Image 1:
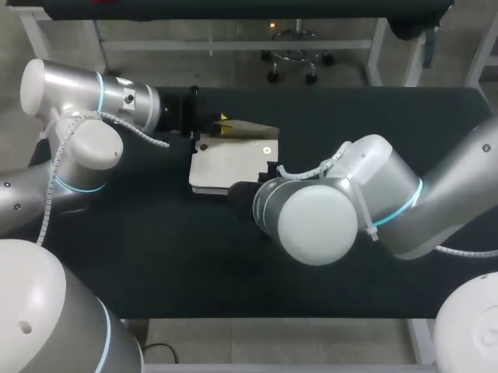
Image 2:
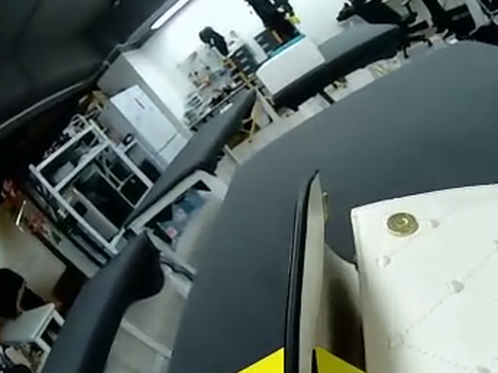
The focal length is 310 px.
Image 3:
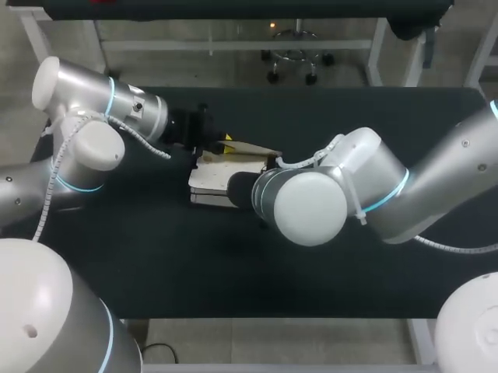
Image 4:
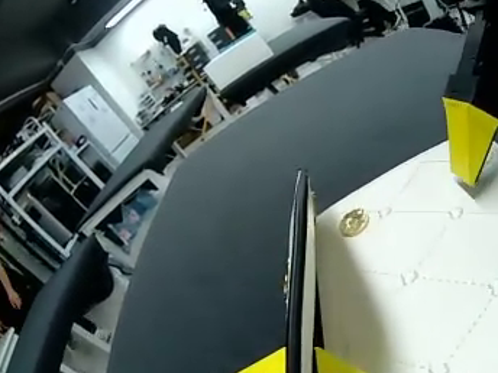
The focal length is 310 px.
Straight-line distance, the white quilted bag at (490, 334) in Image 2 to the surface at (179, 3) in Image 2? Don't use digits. Six hundred thirty centimetres
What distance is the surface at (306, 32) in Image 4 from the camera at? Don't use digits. One hundred fifty-one centimetres
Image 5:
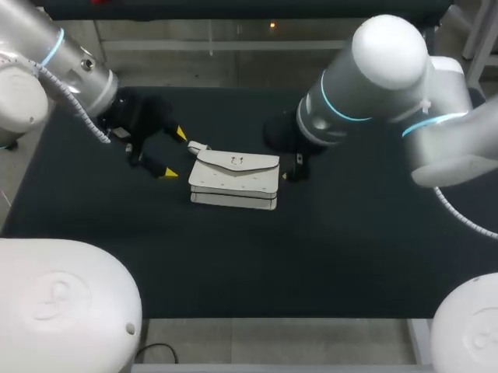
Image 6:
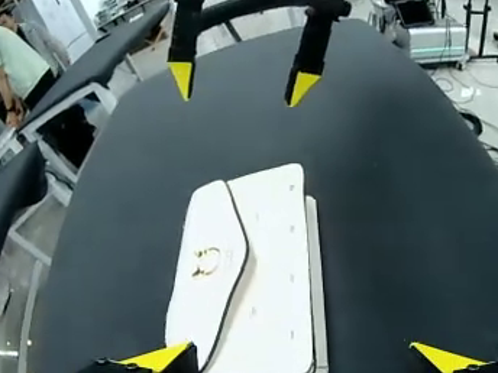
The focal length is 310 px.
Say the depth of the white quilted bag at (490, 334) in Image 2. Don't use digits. Nine centimetres
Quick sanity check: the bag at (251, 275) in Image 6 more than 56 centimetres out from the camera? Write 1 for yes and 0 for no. 0
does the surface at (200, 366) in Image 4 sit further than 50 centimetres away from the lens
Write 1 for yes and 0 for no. 0
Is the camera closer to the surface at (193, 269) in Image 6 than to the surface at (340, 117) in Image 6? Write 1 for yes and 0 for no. 1
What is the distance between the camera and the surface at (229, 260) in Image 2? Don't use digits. Forty-seven centimetres
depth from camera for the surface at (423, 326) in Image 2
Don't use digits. Eleven centimetres
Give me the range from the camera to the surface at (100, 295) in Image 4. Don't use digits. One hundred centimetres
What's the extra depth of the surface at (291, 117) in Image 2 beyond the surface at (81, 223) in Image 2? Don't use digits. One hundred sixty-three centimetres
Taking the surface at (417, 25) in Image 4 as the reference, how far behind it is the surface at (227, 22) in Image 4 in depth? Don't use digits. Two hundred thirty centimetres
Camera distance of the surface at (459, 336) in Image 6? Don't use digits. Nineteen centimetres
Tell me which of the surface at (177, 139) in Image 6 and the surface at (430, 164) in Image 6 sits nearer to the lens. The surface at (430, 164) in Image 6
